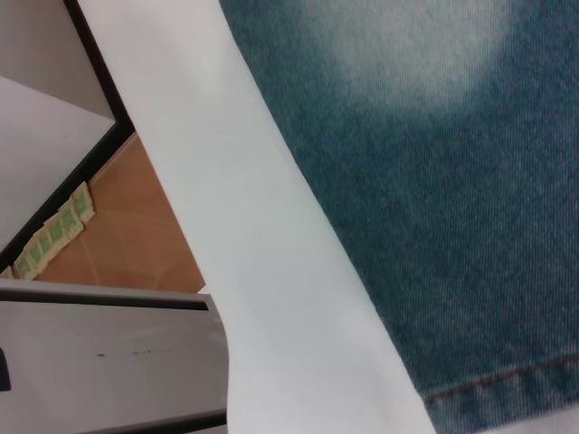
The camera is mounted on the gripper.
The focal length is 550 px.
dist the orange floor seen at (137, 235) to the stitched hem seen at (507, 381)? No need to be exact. About 132 cm apart.
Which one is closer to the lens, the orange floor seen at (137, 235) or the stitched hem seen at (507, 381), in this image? The stitched hem is closer to the camera.
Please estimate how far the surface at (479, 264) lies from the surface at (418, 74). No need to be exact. It comes to 9 cm.
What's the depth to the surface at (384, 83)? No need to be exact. Somewhere near 24 cm.
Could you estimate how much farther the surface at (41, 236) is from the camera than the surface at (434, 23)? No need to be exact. I'd say 139 cm.
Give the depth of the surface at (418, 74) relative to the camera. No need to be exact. Roughly 23 cm from the viewpoint.
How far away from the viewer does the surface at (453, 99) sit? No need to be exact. Approximately 22 cm.
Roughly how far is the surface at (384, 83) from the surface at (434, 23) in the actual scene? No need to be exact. About 3 cm.
